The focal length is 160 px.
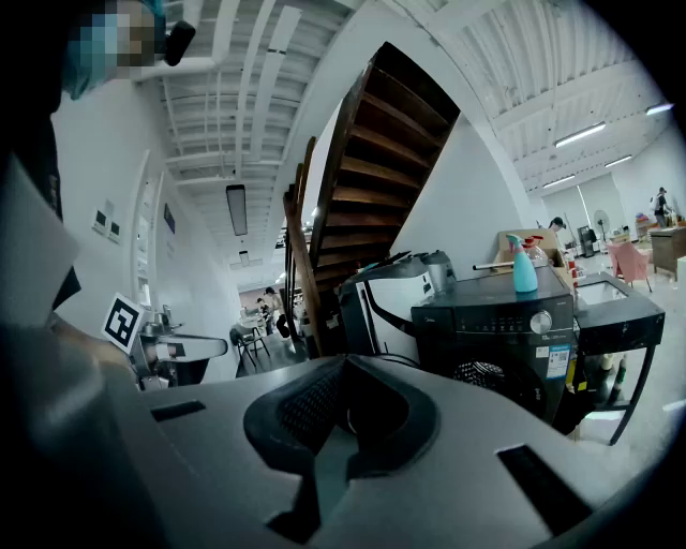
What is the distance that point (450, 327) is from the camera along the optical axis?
1.728 ft

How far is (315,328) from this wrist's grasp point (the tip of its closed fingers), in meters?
1.84

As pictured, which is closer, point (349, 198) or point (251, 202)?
point (349, 198)

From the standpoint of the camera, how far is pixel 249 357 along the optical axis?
8.806ft

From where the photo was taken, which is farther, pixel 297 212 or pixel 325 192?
pixel 297 212

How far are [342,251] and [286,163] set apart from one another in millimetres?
1221

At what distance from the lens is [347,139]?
3.288ft

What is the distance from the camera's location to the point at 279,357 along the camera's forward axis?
2683 millimetres

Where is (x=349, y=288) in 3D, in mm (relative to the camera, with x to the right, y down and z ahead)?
(42, 87, 1175)

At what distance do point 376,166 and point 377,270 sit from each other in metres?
1.09

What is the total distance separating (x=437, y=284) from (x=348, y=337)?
3.015 ft

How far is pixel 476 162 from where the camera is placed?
1.22 metres

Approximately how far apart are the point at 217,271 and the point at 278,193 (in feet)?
5.92

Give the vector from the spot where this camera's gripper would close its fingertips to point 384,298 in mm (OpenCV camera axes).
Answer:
(257, 81, 880)

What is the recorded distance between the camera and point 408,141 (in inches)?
51.21

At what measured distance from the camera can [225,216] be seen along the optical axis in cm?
210.8

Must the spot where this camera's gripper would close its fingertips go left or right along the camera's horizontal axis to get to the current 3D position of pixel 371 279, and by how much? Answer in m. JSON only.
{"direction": "right", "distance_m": 0.184}

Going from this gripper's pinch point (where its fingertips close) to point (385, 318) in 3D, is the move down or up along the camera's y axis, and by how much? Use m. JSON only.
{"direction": "down", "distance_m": 0.213}

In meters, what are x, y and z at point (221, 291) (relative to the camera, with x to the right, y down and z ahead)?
(-2.235, 0.254, 2.525)

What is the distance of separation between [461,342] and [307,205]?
6.767 ft

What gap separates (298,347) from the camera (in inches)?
117.37

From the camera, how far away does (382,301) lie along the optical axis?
99.6 centimetres

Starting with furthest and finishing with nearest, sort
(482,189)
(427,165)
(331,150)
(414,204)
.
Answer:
(414,204), (427,165), (482,189), (331,150)

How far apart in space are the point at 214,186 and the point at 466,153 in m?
2.92

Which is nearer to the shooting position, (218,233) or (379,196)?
(379,196)

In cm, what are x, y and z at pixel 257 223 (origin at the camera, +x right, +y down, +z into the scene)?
(-154.1, -95.7, 260.8)

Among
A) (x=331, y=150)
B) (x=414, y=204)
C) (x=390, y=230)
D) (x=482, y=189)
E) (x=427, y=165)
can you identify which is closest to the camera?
(x=331, y=150)
